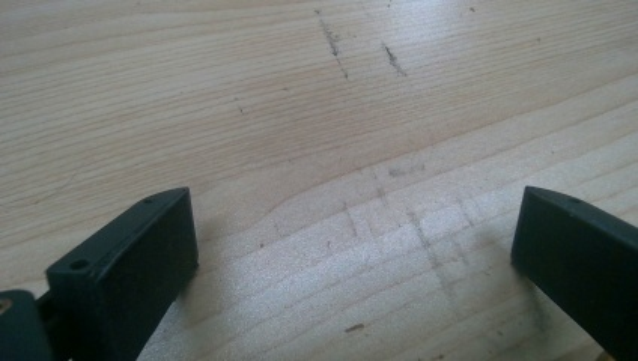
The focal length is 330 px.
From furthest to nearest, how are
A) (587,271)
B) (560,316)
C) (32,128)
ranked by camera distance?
(32,128)
(560,316)
(587,271)

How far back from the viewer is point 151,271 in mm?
66

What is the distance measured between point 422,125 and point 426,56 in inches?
1.37

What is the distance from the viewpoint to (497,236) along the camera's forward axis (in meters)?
0.10

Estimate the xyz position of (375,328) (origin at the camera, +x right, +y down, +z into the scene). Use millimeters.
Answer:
(15, 41, 88)

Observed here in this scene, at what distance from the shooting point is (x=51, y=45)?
0.449 feet

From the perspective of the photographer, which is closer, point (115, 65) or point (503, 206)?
point (503, 206)

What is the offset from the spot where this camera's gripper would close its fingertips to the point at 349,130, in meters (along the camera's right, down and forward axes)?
(0.000, -0.024, 0.004)

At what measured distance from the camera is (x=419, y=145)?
0.11 metres

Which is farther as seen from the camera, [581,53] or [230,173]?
[581,53]

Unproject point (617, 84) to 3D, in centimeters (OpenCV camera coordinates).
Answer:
(11.5, -3.6, 12.5)

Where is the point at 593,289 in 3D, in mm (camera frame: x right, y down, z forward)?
(55, 22, 64)

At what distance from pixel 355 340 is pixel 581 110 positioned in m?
0.12

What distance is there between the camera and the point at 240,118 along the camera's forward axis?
0.12m

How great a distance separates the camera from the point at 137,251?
62 mm

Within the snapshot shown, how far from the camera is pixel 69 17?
0.474 ft

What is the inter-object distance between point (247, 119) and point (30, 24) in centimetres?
11.3

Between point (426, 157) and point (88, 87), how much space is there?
0.13 m

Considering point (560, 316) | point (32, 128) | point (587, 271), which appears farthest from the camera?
point (32, 128)

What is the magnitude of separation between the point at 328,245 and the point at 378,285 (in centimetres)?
1.8

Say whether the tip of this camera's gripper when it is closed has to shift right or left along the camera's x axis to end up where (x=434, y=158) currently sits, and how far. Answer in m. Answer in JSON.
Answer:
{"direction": "right", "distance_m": 0.029}

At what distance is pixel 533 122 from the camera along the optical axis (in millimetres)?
117

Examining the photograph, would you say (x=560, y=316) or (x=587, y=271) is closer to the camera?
(x=587, y=271)

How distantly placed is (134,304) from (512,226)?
0.10 metres

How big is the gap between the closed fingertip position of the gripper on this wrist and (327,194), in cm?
1.1

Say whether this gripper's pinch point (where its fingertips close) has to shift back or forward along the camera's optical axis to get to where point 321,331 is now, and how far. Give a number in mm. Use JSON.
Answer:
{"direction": "back", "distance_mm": 25}

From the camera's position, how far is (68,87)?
0.13m
